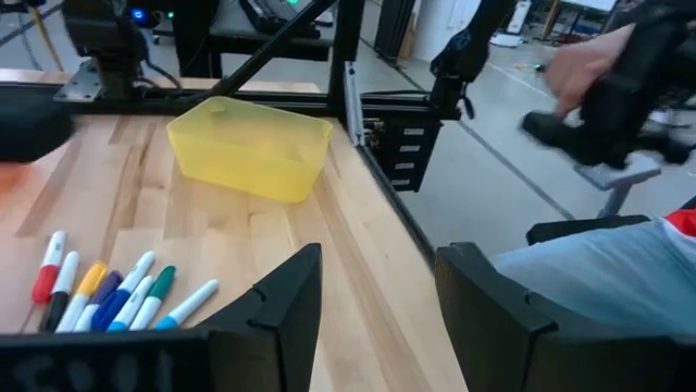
The remaining forward travel before the fingers are even with the yellow bin at pixel (231, 154) is 0.321 metres.
Aiming the end effector at the red marker at pixel (45, 283) requires, in the camera image, a move down.
The red marker at pixel (45, 283) lies to the gripper's left.
Expressed in the hand's own frame, the displacement to the blue-capped marker at pixel (110, 308) is 0.207 metres to the left, 0.125 metres down and 0.139 metres forward.
